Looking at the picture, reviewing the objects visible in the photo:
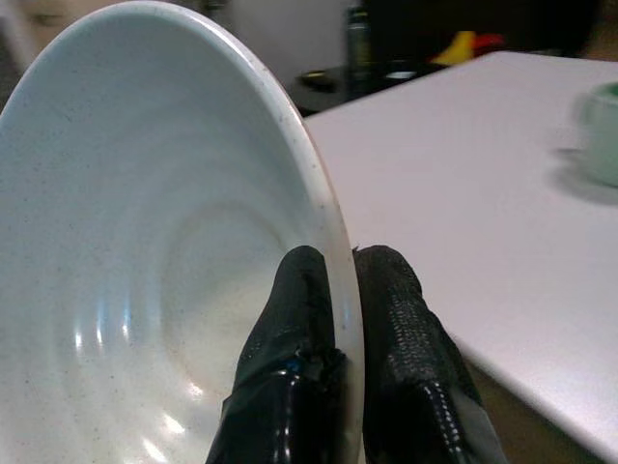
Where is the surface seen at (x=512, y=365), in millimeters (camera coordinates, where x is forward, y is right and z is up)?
(252, 130, -88)

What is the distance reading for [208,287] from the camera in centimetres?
13.2

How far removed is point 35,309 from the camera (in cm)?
14.4

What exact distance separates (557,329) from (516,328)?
2.6 cm

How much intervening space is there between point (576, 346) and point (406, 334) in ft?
0.850

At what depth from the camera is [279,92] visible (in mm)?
69

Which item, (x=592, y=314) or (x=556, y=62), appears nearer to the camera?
(x=592, y=314)

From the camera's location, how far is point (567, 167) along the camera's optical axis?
0.428 meters

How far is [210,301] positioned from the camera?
0.131m

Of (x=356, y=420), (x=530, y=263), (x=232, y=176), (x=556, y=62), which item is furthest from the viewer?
(x=556, y=62)

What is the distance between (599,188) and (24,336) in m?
0.469

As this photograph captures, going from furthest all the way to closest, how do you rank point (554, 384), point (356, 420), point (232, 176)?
point (554, 384) → point (232, 176) → point (356, 420)

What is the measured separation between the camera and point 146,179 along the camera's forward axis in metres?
0.134

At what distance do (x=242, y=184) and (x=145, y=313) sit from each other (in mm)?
68

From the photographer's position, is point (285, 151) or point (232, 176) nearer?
point (285, 151)

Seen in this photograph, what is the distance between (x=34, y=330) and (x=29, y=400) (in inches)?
0.96

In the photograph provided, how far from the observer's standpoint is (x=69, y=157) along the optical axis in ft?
0.447

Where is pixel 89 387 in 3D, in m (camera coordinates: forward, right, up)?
(0.142, -0.080, -0.058)

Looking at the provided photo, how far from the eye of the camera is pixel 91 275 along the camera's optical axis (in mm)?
146

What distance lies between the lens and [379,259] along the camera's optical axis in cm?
7.7

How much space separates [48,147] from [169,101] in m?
0.056

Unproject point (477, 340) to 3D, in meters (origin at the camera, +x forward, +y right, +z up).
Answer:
(0.269, 0.115, -0.077)

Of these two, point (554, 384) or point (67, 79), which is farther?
point (554, 384)
